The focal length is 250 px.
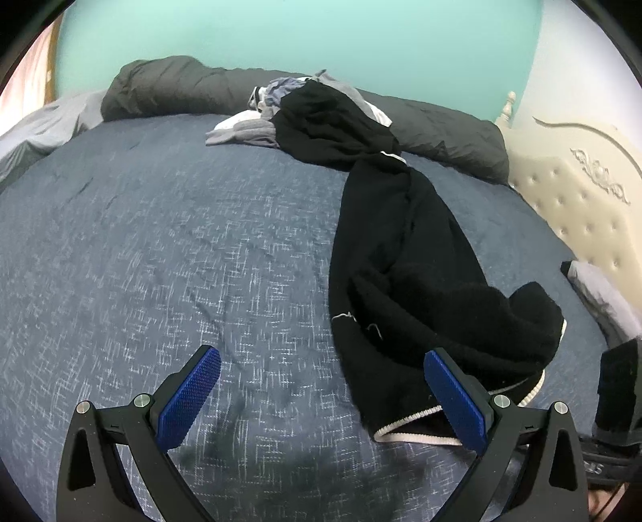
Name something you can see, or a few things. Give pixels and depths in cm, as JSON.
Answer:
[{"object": "dark pillows", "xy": [441, 133], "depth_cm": 79.8}, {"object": "blue bed", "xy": [161, 241], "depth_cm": 23.7}]

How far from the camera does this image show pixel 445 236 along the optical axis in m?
0.301

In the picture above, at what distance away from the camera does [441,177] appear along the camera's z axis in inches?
29.00

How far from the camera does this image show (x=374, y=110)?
73.8 centimetres

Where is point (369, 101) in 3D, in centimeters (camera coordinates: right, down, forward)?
(18.3, -65.9, 76.7)

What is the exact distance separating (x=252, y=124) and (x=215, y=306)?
1.685ft

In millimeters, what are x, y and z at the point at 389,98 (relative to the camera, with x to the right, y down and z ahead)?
(281, -729, 813)

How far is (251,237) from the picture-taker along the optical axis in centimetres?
28.2

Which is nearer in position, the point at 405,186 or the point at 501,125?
the point at 405,186

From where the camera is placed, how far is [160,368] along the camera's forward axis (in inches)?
6.15

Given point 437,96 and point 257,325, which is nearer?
point 257,325

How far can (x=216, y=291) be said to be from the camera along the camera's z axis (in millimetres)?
220

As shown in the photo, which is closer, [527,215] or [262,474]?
[262,474]

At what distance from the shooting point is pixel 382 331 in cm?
18.8

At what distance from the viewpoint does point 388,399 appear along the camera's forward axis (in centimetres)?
15.5

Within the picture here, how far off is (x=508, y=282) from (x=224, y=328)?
0.479m

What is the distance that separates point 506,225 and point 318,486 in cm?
79.8

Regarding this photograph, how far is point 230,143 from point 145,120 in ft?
1.512
